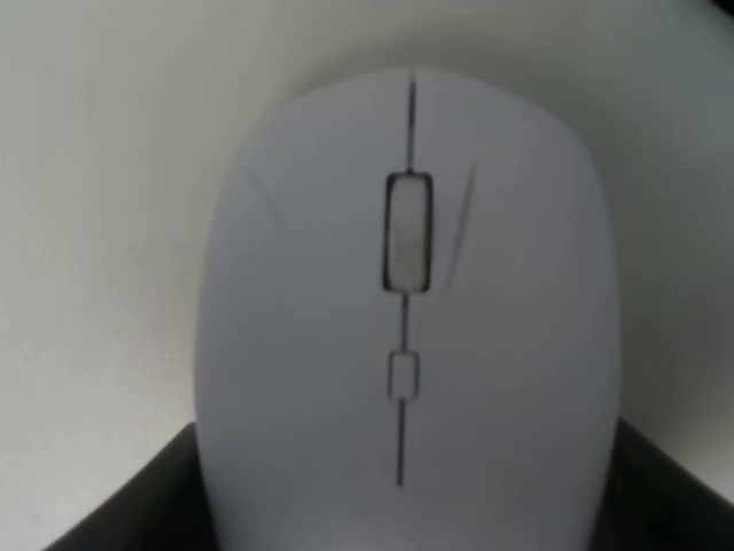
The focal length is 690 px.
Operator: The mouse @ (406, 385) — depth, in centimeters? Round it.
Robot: About 10 cm.
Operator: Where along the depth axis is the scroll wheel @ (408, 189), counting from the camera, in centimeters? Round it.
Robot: Roughly 10 cm.
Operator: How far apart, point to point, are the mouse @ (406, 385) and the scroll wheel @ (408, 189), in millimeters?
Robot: roughly 27 mm
